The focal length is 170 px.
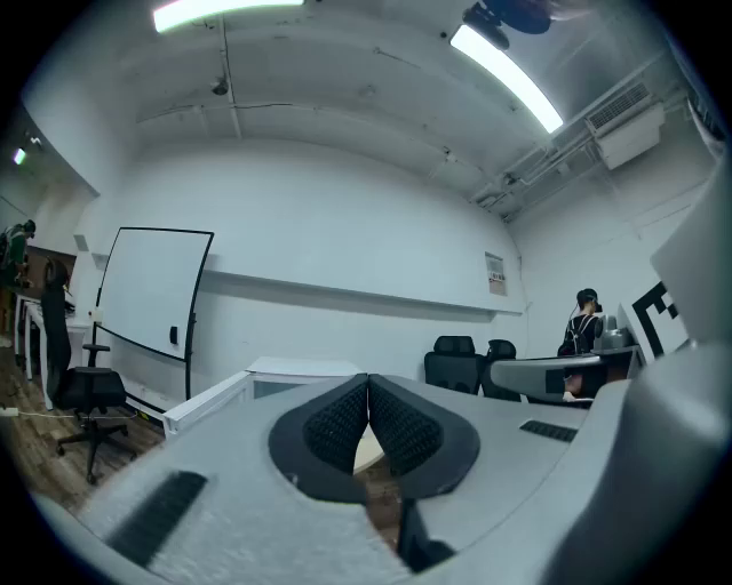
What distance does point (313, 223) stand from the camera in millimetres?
1354

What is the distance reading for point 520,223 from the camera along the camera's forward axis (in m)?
2.16

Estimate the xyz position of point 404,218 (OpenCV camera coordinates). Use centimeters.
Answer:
(37.7, -71.9, 162.6)

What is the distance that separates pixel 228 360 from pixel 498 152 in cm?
329.3

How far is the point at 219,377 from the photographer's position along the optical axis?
101.6cm

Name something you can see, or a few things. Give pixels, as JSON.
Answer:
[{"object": "microwave", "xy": [300, 373]}]

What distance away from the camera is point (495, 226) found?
2.18 m

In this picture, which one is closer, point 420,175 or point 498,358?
point 498,358

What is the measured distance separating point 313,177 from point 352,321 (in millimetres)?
1401

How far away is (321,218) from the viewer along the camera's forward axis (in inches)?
54.43

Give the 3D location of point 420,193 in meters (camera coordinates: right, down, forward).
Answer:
(0.620, -1.120, 1.786)

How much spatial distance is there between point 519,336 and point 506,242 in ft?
4.67

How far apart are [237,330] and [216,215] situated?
39.27 inches

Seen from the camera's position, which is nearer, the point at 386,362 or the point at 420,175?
the point at 386,362

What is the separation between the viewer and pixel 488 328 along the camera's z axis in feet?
5.93

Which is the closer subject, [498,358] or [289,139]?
[498,358]

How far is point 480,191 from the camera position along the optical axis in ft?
6.22

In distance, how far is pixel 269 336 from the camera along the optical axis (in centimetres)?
120.9
